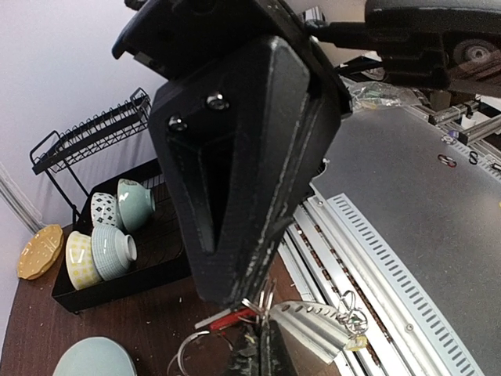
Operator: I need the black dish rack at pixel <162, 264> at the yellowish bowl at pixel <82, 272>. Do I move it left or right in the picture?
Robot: left
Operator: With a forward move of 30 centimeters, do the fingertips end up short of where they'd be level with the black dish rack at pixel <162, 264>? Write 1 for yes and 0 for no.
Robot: 0
